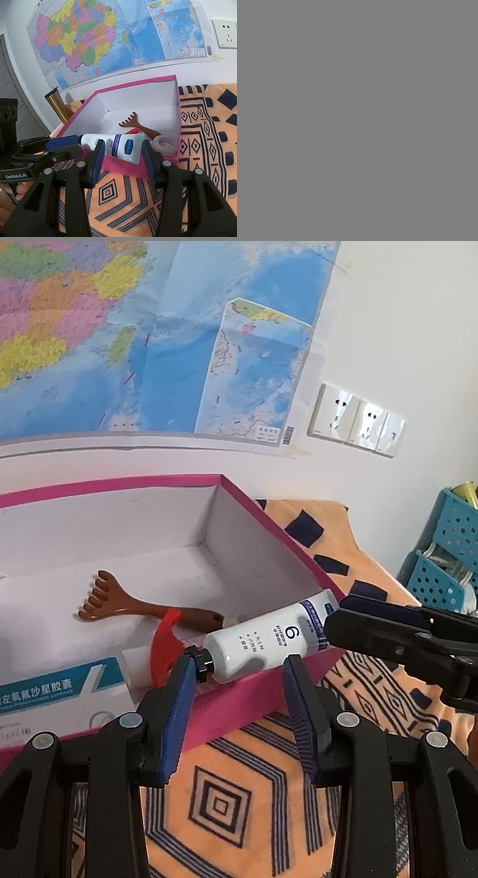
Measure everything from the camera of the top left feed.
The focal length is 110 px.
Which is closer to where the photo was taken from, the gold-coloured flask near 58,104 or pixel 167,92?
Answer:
Pixel 167,92
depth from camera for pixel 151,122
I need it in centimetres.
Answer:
31.9 centimetres
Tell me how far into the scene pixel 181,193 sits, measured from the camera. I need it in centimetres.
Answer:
4.6 centimetres
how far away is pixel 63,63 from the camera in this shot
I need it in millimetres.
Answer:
490 millimetres
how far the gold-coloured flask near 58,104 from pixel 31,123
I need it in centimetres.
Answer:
104.7 centimetres
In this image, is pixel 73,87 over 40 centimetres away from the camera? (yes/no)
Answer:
Yes
